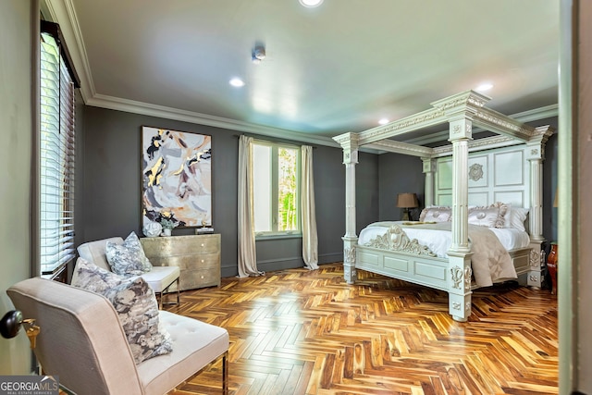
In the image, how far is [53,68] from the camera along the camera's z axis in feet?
6.30

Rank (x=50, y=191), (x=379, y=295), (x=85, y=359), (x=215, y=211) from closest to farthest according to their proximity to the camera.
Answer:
(x=85, y=359) < (x=50, y=191) < (x=379, y=295) < (x=215, y=211)

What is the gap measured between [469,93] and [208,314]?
11.5 feet

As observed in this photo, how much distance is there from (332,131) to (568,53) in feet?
17.2

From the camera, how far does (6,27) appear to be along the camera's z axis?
3.85 ft

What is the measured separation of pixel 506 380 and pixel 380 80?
112 inches

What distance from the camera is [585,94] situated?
0.29 m

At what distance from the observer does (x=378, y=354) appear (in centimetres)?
227

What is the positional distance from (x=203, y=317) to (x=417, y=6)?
10.8 ft

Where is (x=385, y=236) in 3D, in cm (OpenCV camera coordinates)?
(121, 53, 393)

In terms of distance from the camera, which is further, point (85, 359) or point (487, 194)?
point (487, 194)

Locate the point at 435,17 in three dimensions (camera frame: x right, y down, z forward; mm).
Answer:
(1018, -1319, 2127)

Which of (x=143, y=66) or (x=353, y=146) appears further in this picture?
(x=353, y=146)

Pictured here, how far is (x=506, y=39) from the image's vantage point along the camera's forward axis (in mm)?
2379

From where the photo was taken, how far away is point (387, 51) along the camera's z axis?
259 centimetres

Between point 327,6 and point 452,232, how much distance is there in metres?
2.46

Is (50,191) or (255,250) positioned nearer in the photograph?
(50,191)

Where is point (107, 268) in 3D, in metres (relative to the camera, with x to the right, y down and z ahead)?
(-1.91, 0.72, 2.95)

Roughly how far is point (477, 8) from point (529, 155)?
3009 millimetres

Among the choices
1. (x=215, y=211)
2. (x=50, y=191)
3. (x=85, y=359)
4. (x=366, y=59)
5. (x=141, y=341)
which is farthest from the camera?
(x=215, y=211)

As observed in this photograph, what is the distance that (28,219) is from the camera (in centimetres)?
139

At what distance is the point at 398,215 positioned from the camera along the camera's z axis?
6324mm

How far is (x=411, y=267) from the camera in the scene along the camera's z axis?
356 centimetres
